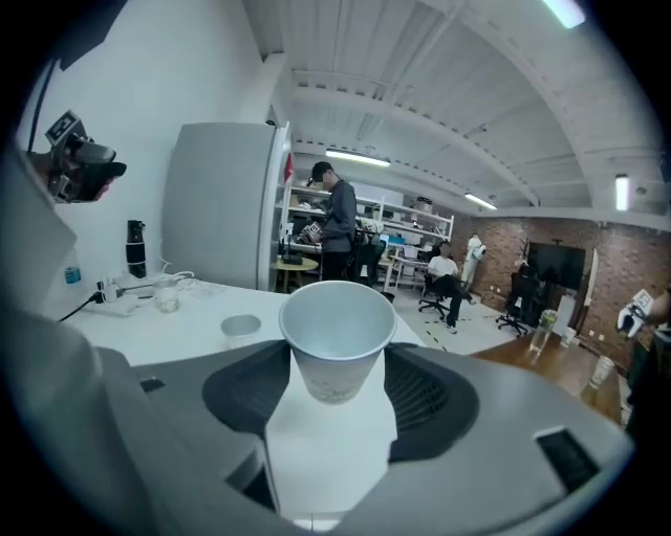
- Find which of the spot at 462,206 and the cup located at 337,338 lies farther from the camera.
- The spot at 462,206 sits farther back.
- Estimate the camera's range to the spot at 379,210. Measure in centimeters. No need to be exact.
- The depth is 348 centimeters.
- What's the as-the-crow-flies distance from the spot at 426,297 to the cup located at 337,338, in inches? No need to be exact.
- My estimate is 146 inches.
